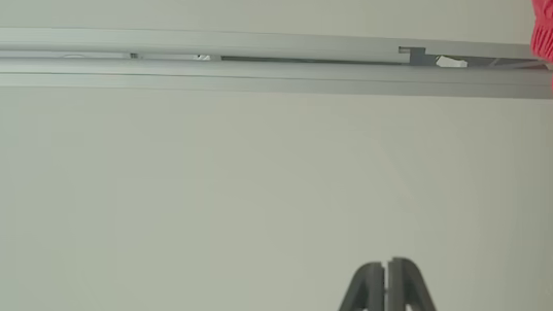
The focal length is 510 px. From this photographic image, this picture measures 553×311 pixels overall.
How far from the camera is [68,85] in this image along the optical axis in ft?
2.56

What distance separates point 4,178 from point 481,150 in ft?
2.37

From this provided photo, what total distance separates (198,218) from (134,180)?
0.353ft

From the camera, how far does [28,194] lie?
87.3cm

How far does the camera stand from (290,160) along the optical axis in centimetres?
75.0

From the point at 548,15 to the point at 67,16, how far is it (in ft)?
2.13

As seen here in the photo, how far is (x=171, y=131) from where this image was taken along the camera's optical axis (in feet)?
2.54

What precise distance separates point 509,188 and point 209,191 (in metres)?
0.45

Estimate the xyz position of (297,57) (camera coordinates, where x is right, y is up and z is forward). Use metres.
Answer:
(0.029, 0.127, 0.693)

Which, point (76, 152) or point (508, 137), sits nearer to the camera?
point (508, 137)

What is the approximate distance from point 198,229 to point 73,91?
0.26 meters

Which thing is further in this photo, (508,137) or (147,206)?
(147,206)

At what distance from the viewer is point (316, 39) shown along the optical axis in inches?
26.65

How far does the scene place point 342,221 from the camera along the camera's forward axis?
773 millimetres

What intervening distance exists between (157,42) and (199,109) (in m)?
0.10

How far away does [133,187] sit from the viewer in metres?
0.83

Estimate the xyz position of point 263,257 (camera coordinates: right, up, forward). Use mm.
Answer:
(-23, -167, 833)

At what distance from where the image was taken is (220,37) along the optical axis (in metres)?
0.70

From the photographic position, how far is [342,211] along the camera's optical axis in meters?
0.77

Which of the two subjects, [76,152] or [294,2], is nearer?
[294,2]

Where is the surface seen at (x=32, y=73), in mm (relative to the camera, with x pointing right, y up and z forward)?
(-327, 107, 789)
